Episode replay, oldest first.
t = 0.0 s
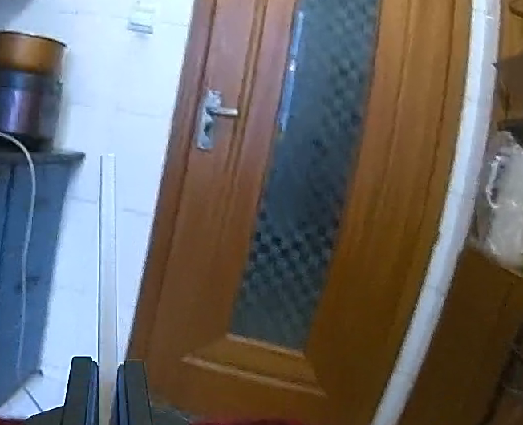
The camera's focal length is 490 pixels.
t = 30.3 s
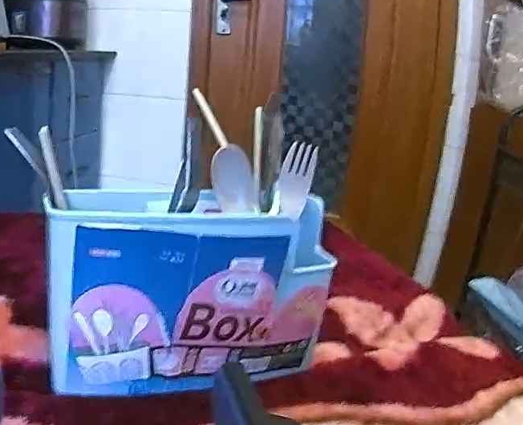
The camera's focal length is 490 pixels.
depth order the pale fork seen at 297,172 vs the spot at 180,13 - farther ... the spot at 180,13
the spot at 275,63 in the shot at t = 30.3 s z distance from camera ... 1.56m
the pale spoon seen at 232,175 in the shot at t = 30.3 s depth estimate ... 0.34m
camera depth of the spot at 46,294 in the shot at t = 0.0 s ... 1.47m
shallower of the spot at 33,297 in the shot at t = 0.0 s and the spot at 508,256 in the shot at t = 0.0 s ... the spot at 508,256 in the shot at t = 0.0 s
